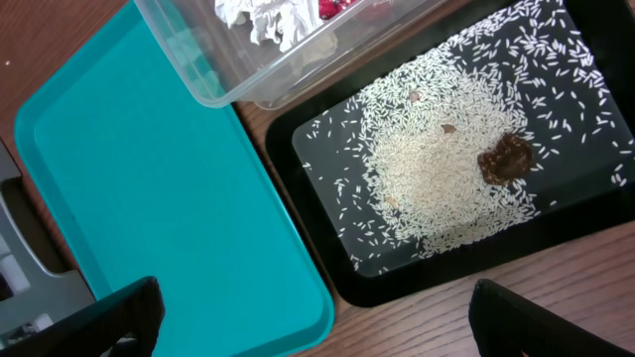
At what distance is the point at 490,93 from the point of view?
0.263 metres

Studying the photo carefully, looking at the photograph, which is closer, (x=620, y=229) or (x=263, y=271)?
(x=620, y=229)

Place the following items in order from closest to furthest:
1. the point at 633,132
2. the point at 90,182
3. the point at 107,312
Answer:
1. the point at 107,312
2. the point at 633,132
3. the point at 90,182

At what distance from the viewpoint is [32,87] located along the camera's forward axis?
1.375 feet

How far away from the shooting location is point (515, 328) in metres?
0.074

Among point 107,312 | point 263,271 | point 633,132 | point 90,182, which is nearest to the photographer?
point 107,312

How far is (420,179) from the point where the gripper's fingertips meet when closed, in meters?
0.218

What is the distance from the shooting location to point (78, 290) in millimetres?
435

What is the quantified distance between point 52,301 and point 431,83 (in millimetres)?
512

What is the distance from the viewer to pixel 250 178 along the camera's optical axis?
339 millimetres

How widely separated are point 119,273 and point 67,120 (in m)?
0.206

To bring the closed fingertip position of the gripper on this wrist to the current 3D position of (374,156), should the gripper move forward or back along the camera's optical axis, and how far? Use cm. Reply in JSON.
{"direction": "forward", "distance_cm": 20.3}

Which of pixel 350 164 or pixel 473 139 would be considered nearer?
pixel 473 139

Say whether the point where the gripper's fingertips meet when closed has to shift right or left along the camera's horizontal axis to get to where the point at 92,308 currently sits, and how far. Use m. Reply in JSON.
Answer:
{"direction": "left", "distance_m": 0.049}

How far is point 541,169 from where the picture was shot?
0.853ft

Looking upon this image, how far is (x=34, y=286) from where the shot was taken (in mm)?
400

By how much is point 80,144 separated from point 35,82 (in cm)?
10.8

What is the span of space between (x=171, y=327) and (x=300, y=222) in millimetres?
232

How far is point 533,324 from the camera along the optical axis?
0.068 m

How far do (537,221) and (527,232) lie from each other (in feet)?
0.039

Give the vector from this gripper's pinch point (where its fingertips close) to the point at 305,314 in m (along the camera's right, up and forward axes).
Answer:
(-0.010, -0.112, 0.248)

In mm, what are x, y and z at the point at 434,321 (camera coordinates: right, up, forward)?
(114, -138, 305)

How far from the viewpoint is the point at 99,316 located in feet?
0.225

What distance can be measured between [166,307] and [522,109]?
1.441 feet

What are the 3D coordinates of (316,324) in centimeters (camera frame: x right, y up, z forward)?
(0.2, -15.6, 33.9)

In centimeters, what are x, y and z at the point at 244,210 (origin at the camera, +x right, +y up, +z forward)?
(-7.5, -3.6, 34.6)

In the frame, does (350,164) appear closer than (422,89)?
No
